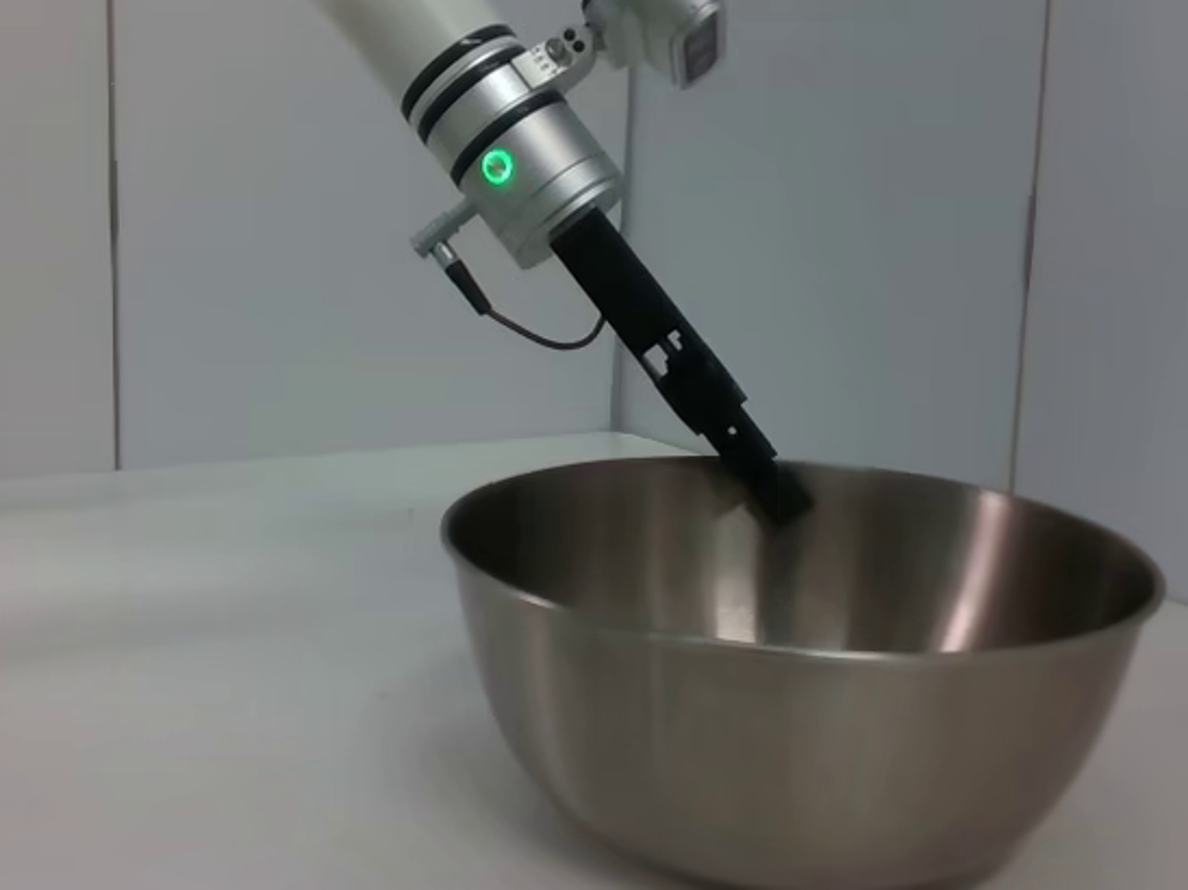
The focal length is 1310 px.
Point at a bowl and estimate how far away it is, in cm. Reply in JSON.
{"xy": [848, 700], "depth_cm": 33.4}
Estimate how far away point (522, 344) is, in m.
1.015
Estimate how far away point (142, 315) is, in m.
0.869
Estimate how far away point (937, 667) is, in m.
0.332
